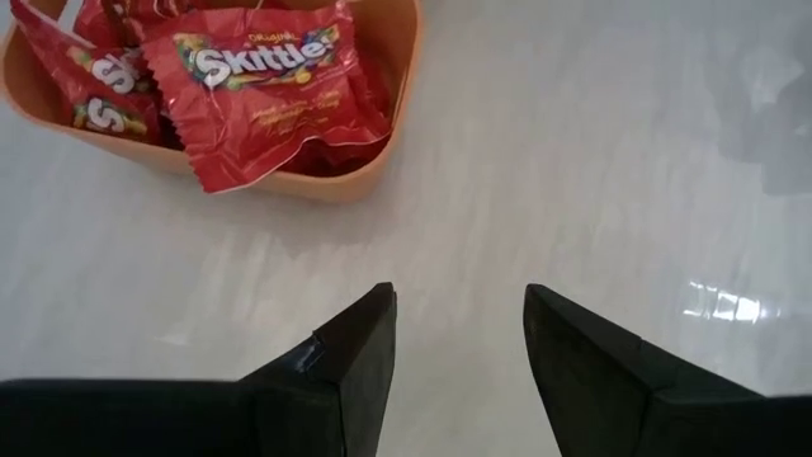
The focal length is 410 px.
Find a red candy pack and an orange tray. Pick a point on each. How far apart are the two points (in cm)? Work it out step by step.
Red candy pack: at (258, 71), depth ≈ 15.1 cm
Orange tray: at (399, 31), depth ≈ 18.9 cm
Offset in the image plane ≈ 6.1 cm
Depth offset = 18.9 − 15.1 = 3.8 cm
Straight-line distance = √(offset in the image plane² + depth offset²) = √(6.1² + 3.8²) = 7.2 cm
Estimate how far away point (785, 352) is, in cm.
21.7
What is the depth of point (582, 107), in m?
0.240
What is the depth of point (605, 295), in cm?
21.6
